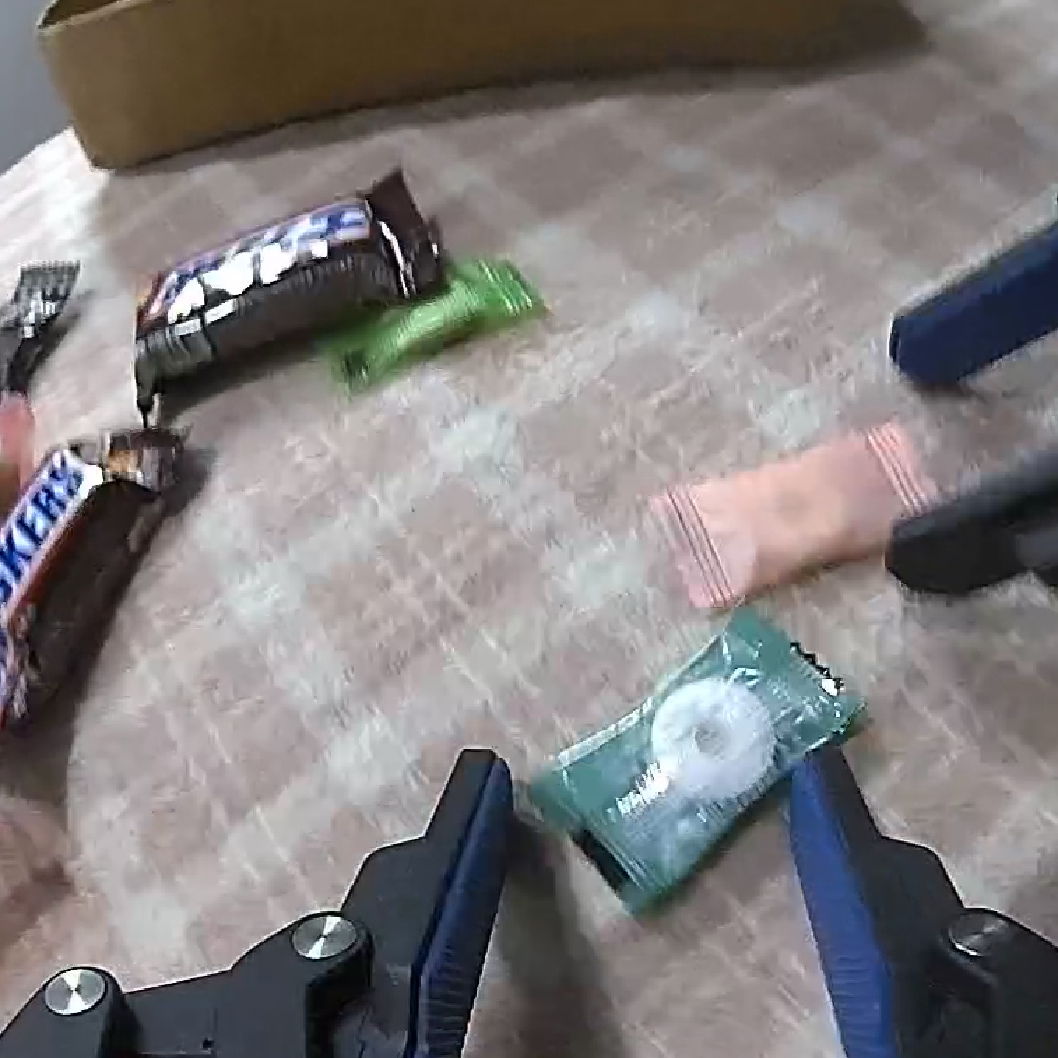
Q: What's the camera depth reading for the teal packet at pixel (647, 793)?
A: 12.3 cm
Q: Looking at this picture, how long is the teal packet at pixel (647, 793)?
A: 4.6 cm
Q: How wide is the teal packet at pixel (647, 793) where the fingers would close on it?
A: 2.3 cm
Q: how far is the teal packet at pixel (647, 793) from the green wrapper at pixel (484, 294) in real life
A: 11.1 cm
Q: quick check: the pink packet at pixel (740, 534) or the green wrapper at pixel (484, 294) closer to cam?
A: the pink packet
